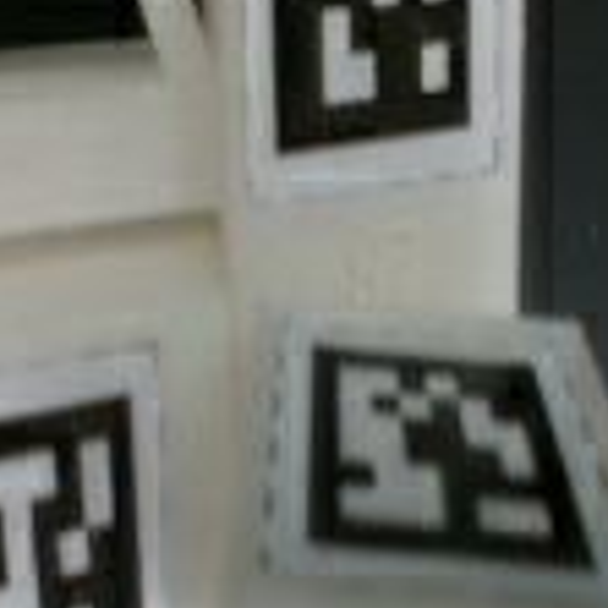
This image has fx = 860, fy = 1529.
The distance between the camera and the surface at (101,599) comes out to 9 cm.
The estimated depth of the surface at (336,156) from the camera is 8 cm.
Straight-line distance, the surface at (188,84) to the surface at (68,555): 3 cm.
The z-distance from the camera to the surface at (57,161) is 9 cm.
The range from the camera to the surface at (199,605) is 9 cm.
